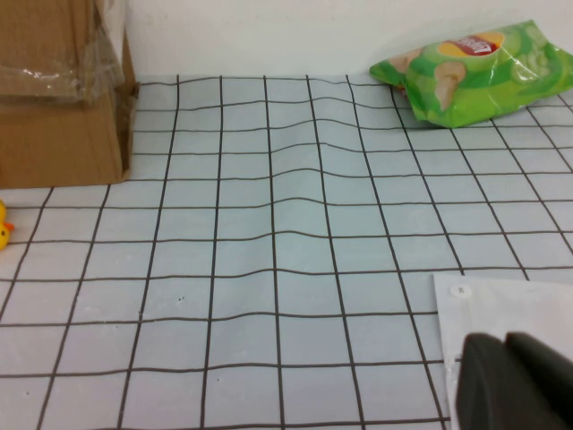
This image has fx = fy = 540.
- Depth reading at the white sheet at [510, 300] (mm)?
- Approx. 432 mm
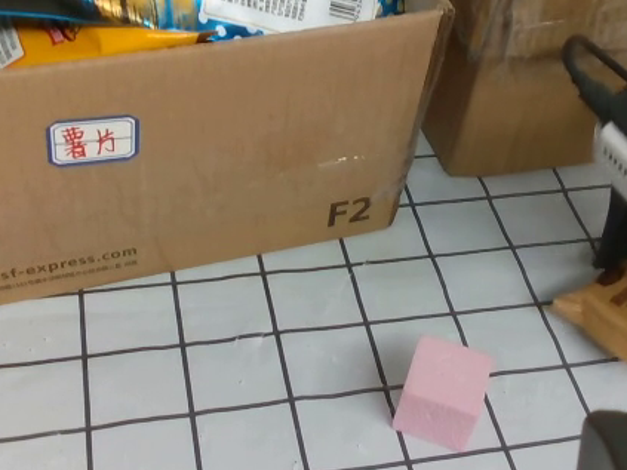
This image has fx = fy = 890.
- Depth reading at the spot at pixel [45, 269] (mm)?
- Approx. 434 mm
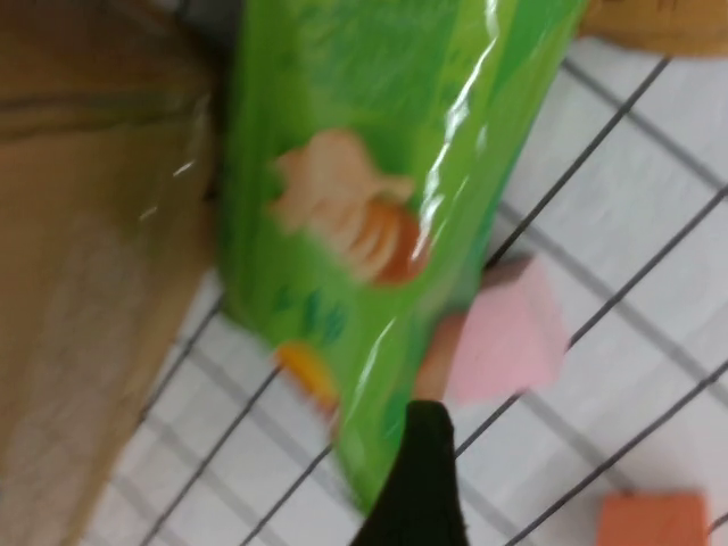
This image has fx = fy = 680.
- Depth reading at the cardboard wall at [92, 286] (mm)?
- Approx. 224 mm
